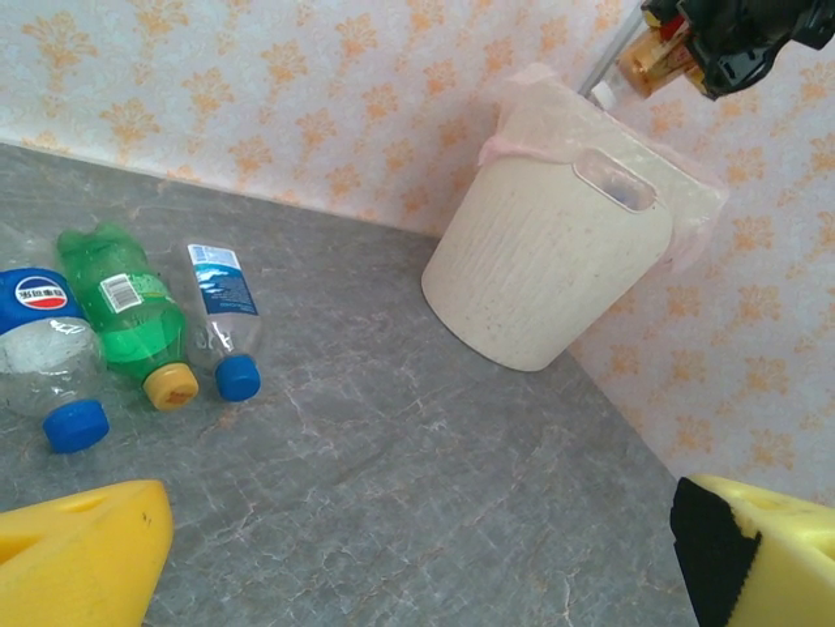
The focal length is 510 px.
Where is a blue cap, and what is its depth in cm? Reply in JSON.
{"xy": [76, 425], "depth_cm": 29.0}
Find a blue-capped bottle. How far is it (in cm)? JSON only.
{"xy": [50, 352], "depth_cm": 29.7}
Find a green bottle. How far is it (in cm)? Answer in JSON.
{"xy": [128, 306], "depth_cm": 34.0}
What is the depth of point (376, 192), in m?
0.802
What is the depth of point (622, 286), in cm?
60.0
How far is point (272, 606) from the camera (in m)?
0.301
